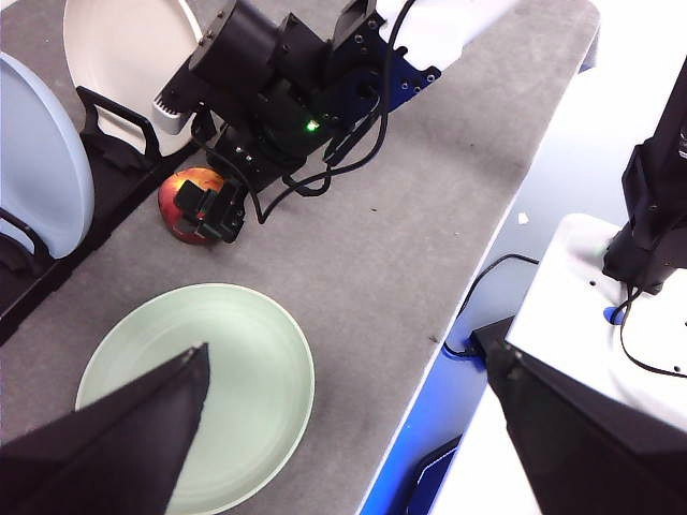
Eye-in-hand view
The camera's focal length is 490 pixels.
Camera-wise, the blue plate near (38, 150) or the beige plate near (123, 44), which is closer? Answer in a sentence. -> I'd say the blue plate.
Compute the depth of the apple near (171, 191) in camera coordinates. In metres, please. Answer in a sentence. -> That's 0.473m.
Report the depth value at the green plate near (249, 392). In metres, please. Tell me briefly. -> Looks like 0.434m.
How far is point (658, 168) from the apple near (171, 191)? In metres, please. Answer in a sentence. -> They're about 0.420m apart.
At what distance from the camera does point (137, 398) appear? In metres, please. Tell me briefly. -> 0.097m from the camera.
Out of point (528, 103) and point (586, 392), which one is the farther away? Answer in a sentence. -> The more distant is point (528, 103).
Do you think point (470, 230) or point (658, 168) is closer to the camera? Tell me briefly. -> Point (658, 168).
At what distance from the camera does point (195, 68) appear? In metres, please. Tell me briefly. -> 0.338m or so.
